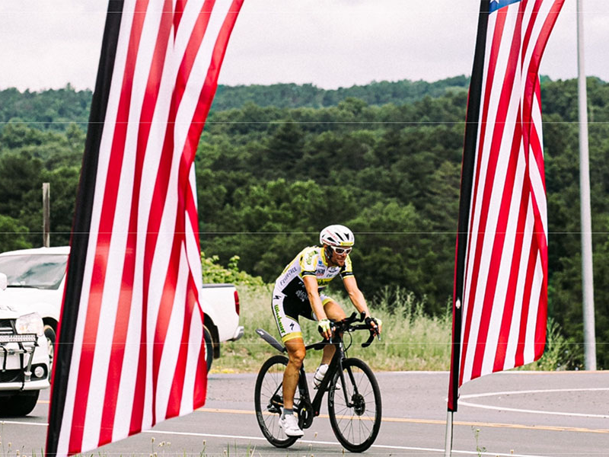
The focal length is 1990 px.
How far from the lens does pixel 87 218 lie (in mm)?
6911

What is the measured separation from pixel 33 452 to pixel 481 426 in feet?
20.2

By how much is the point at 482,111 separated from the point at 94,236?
351 centimetres

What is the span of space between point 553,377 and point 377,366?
3633mm

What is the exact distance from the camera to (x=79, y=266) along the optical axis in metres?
6.90

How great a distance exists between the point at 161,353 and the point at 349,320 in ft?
27.3

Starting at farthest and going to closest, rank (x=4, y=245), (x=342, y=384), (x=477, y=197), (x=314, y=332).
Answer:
(x=4, y=245) → (x=314, y=332) → (x=342, y=384) → (x=477, y=197)

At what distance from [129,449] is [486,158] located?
22.5ft

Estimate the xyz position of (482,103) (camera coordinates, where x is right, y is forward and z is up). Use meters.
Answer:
(0.89, 9.93, 0.62)

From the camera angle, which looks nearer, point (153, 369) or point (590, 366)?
point (153, 369)

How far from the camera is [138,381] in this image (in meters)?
7.14

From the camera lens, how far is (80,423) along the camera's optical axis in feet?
23.0

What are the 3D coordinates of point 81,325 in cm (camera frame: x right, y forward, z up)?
(-77, 693, -34)

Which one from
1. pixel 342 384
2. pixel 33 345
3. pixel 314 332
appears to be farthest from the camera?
pixel 314 332

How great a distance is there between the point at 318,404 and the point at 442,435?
244cm

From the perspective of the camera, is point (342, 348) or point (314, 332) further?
point (314, 332)

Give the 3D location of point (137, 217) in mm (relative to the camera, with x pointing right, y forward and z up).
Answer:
(-590, 7034, 39)

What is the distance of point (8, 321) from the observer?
733 inches

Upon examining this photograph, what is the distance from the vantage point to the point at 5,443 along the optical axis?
16162 millimetres

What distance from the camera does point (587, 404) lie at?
23.6m

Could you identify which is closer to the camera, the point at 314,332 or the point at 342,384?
the point at 342,384

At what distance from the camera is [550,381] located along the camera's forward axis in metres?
29.3

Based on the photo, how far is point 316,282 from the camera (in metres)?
15.4
